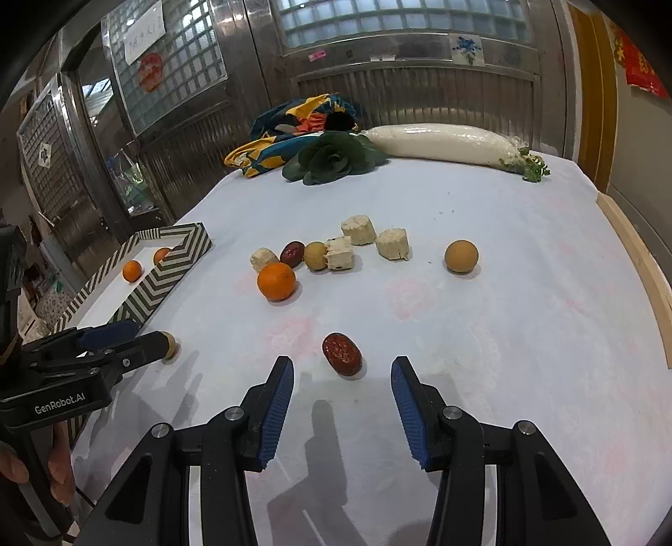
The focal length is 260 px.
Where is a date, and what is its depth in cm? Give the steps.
Location: (341, 354)
Edges: (327, 335), (357, 373)
Apparent size = sqrt((357 - 327)**2 + (373 - 335)**2) = 48 px
Actual size ~ 3.0 cm
Depth = focal length * actual size / apparent size = 260 * 3.0 / 48 = 16.2 cm
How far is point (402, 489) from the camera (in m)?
0.101
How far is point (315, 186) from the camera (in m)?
0.375
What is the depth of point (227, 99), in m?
0.567
